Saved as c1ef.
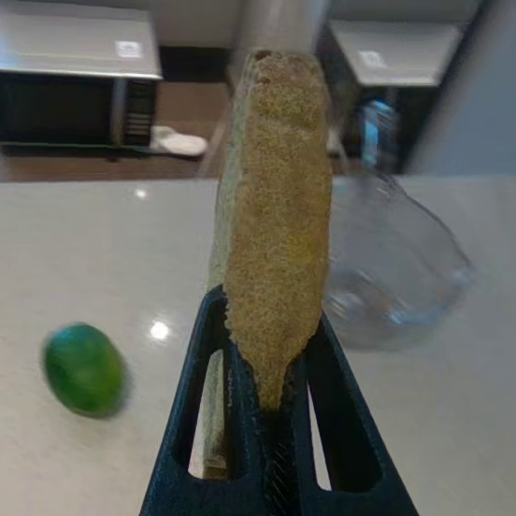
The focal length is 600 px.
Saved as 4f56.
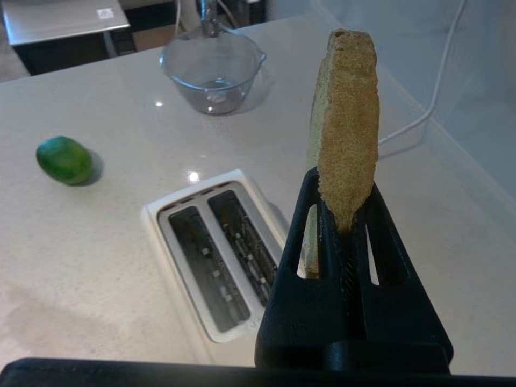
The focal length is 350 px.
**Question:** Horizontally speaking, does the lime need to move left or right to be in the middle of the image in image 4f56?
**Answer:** right

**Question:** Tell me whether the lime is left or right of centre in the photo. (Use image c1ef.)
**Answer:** left

